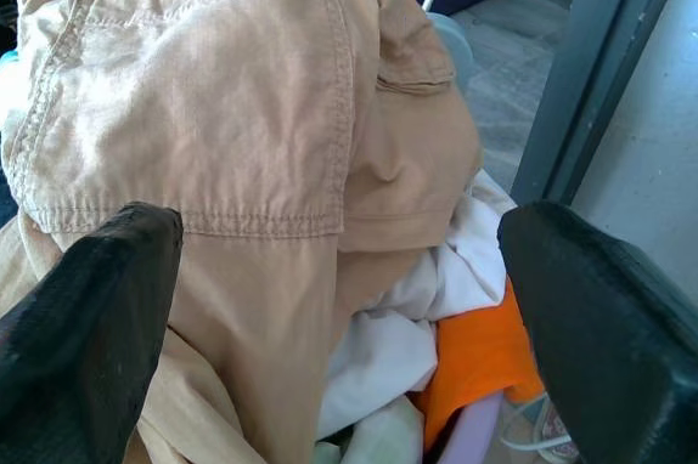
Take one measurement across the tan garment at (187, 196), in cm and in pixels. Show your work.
Physical size ≈ 19.0 cm
Opposite edges: (3, 144), (412, 261)
Size in the image = √((412 - 3)² + (261 - 144)²) = 425 px
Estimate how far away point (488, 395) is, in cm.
22.8
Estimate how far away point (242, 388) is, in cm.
16.7
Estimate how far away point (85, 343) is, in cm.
6.1
